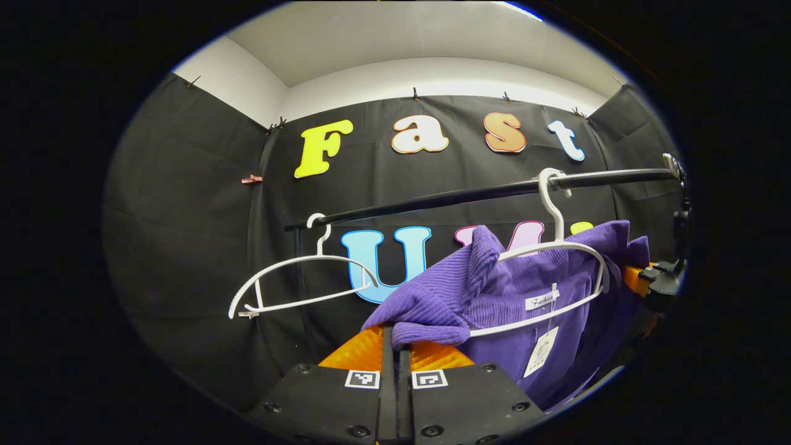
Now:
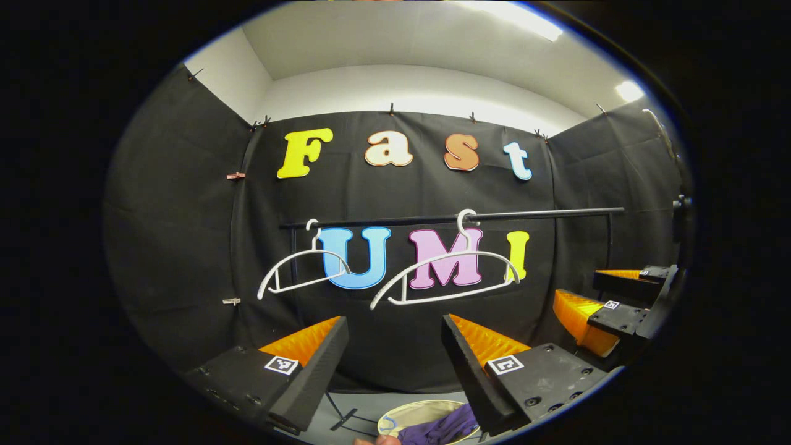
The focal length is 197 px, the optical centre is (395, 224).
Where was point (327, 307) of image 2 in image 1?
[352, 324]
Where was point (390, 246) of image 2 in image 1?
[431, 249]
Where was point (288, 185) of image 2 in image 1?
[308, 184]
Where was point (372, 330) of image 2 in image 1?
hidden
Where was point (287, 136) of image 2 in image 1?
[303, 133]
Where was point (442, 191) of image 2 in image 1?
[489, 177]
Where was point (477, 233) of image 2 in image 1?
[537, 227]
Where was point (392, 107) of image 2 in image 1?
[415, 92]
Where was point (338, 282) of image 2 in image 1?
[368, 296]
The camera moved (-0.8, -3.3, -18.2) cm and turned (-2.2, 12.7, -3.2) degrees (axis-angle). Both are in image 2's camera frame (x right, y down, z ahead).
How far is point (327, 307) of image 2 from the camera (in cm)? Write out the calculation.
In image 1: (352, 324)
Lens distortion: too large to triangulate
Depth ≈ 81.4 cm
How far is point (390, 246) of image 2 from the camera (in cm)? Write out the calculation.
In image 1: (431, 249)
Lens distortion: small
Corrected for the turn = (431, 249) rotated by (2.2, -12.7, 3.2) degrees = (386, 242)
Disparity in x = 386 − 390 = -4 px, too small to triangulate
Depth ≈ 84.8 cm
